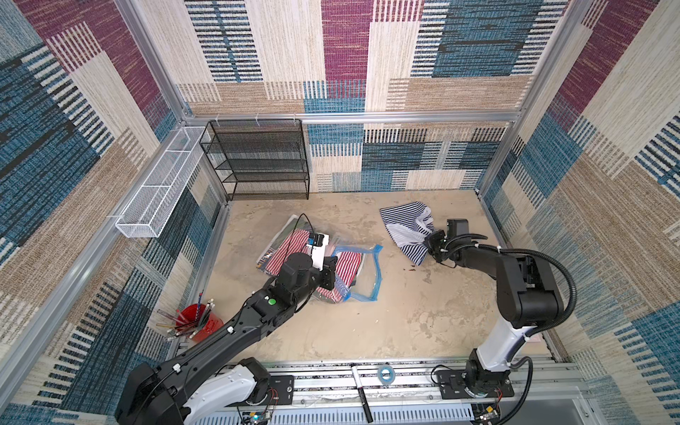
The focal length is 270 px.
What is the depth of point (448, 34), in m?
0.775
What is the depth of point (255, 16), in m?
0.726
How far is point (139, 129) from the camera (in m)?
0.756
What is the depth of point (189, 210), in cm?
99.7
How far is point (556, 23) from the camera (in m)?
0.764
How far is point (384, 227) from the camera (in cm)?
111.1
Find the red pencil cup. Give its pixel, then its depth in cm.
(197, 322), 80.1 cm
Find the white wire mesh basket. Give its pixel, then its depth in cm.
(147, 213), 71.7 cm
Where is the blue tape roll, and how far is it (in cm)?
(386, 374), 78.4 cm
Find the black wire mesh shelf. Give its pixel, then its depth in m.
(248, 156), 1.102 m
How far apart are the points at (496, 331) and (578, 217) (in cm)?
43.8
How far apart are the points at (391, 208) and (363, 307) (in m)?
0.462
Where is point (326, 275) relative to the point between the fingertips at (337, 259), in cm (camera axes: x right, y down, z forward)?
-2.5, 2.6, -9.9
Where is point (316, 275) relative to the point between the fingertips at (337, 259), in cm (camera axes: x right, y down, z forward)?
-4.9, 2.5, -11.1
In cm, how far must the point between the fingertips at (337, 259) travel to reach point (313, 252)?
12.9
